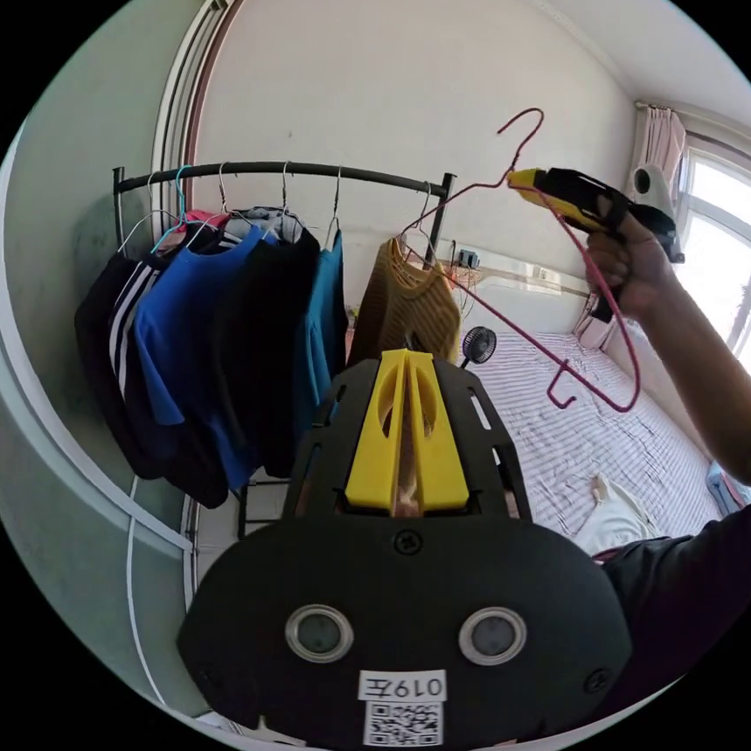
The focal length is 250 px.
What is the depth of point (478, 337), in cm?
91.3
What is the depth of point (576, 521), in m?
0.540
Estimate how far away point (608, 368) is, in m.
1.418
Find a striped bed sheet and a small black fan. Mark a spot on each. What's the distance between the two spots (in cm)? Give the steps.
Striped bed sheet: pixel (552, 469), depth ≈ 71.4 cm
Small black fan: pixel (479, 344), depth ≈ 92.6 cm
Gap in the image plane ≈ 50.2 cm
Depth gap = 92.6 − 71.4 = 21.2 cm
Total distance = √(gap in the image plane² + depth gap²) = √(50.2² + 21.2²) = 54.5 cm
